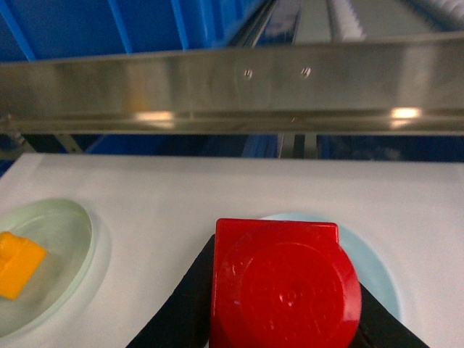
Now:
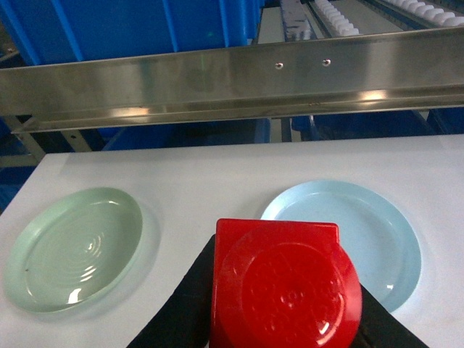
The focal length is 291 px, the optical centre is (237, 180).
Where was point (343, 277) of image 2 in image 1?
on the gripper
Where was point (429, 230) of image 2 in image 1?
[423, 294]
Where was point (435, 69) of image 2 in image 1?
[450, 86]
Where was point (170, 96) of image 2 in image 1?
[128, 103]
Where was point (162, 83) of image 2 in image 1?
[117, 89]
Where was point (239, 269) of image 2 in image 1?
on the gripper
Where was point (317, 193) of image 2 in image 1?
hidden
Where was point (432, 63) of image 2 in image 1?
[446, 78]
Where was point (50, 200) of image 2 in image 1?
[12, 205]
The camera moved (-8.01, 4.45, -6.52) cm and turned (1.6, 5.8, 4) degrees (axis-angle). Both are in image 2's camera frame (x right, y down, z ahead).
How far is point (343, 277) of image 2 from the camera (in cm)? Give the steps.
Same point in image 1: it moves with the camera, so can't triangulate
Depth by eye ≈ 6.7 cm
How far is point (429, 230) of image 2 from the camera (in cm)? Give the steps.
Same point in image 1: (423, 294)
Lens distortion: small
Corrected for the turn = (423, 294) rotated by (-1.6, -5.8, -4) degrees = (393, 285)
Shift in y = 285 - 230 = 55 px
Pixels from centre = 285 - 180 = 105 px
Depth = (focal length · move down - pixels from centre · move ahead) / shift = (291 · 4.45 - 105 · (-6.52)) / 55 = (1294.95 - (-684.6)) / 55 = 1979.55 / 55 = 36.0 cm
